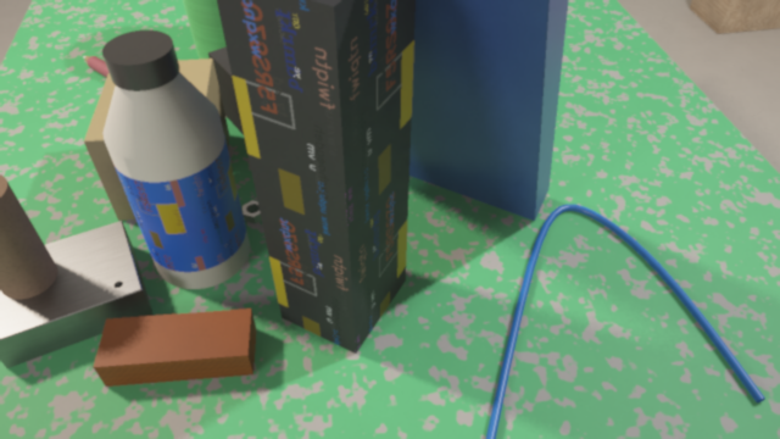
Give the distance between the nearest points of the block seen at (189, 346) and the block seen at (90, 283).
0.7 centimetres
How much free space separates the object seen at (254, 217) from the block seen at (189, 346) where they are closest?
7.9 centimetres
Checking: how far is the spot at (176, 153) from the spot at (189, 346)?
9.4 centimetres
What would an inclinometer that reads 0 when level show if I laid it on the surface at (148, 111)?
62 degrees
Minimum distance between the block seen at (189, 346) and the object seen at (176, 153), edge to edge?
3.0 centimetres
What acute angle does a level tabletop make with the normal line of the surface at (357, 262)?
0 degrees
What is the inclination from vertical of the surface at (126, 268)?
90 degrees
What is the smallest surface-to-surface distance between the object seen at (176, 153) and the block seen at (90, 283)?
0.9 centimetres
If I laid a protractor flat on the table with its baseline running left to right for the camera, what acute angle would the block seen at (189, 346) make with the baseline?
5 degrees
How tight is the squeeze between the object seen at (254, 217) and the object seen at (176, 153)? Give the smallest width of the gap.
0.6 centimetres
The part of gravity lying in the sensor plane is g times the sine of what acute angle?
45 degrees
